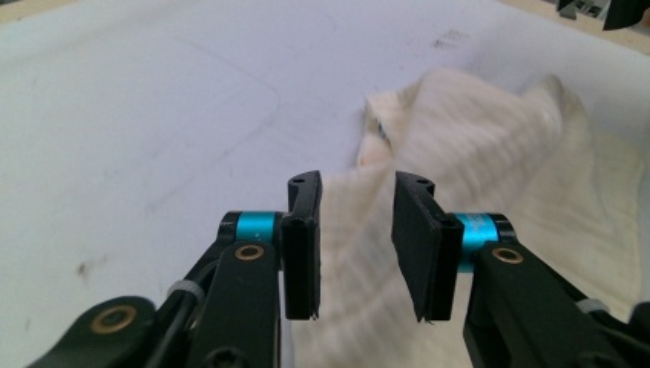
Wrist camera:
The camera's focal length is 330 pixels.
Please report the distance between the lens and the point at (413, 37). I'd say 331 mm.
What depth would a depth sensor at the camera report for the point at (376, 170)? Maybe 209 mm.
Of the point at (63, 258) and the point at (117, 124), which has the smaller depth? The point at (63, 258) is nearer.
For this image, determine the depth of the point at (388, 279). It's roughly 168 mm from the lens.
